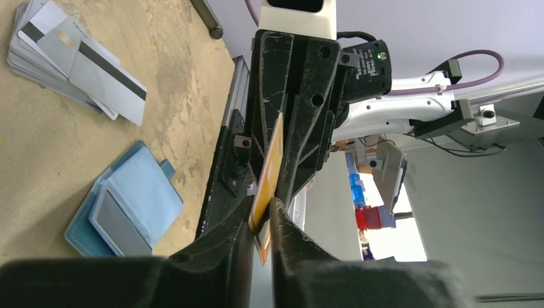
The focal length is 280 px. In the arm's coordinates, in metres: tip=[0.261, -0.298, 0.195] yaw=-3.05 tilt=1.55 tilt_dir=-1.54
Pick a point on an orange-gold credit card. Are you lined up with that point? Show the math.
Orange-gold credit card: at (265, 194)
Where the gripper would land if it went straight down: (27, 244)
Gap right in the image ≈ -0.019 m (measured parallel to the ground, though from here the point appears right of the landing spot)
Gap up in the image ≈ -0.007 m (measured parallel to the ground, though from here the point appears above the landing spot)
Image right, in the arm's axes = (cos(yaw), sin(yaw)) = (cos(-3.05), sin(-3.05)) = (-0.996, -0.091)
Image up, in the arm's axes = (-sin(yaw), cos(yaw)) = (0.091, -0.996)
Move = gap right × image right + gap up × image up = -0.019 × (-0.996, -0.091) + (-0.007) × (0.091, -0.996) = (0.018, 0.009) m
Goal = tip + move = (0.261, -0.298) + (0.018, 0.009) = (0.279, -0.289) m
Distance to move = √(0.018² + 0.009²) = 0.02012 m
Lined up (within 0.02 m)? 0.02012 ≥ 0.02, so no
